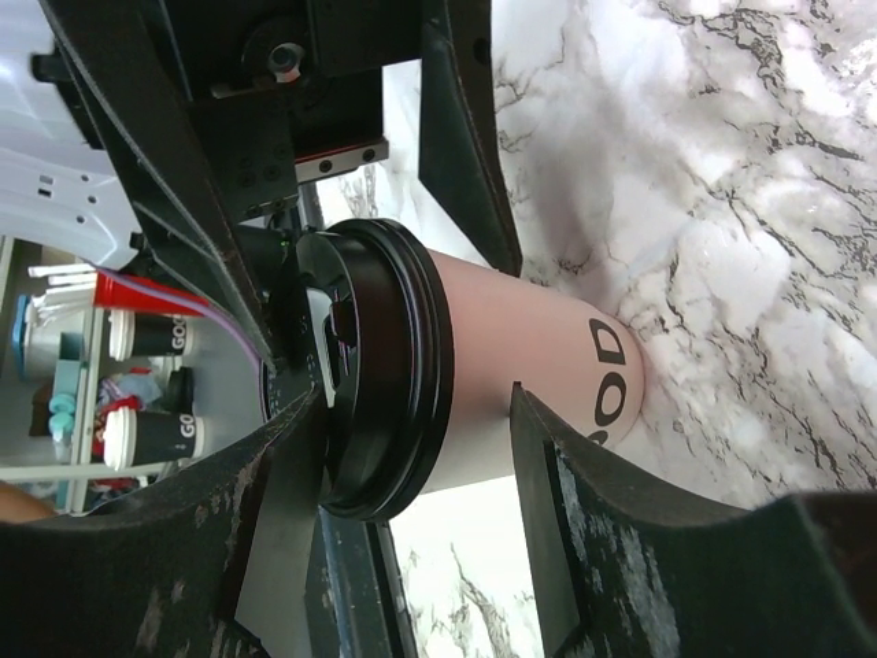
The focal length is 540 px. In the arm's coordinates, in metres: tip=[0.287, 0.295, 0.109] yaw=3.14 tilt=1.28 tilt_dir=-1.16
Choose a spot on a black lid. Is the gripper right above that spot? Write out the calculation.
Black lid: at (388, 332)
Spot straight below the gripper: (616, 409)
Offset right in the picture ~ 0.013 m (measured parallel to the ground, though from here the point appears left of the landing spot)
Offset up in the picture ~ 0.016 m
Picture right, in the arm's axes = (cos(yaw), sin(yaw)) = (cos(3.14), sin(3.14)) = (-1.000, 0.002)
Picture up, in the arm's axes = (-sin(yaw), cos(yaw)) = (-0.002, -1.000)
Move = offset right * picture right + offset up * picture up = 0.013 * (-1.000, 0.002) + 0.016 * (-0.002, -1.000) = (-0.013, -0.016) m
New position = tip + move = (0.287, 0.295) + (-0.013, -0.016) = (0.274, 0.279) m
Length of the move = sqrt((-0.013)**2 + (-0.016)**2) = 0.021 m
Lined up (within 0.02 m)? 0.021 >= 0.02, so no
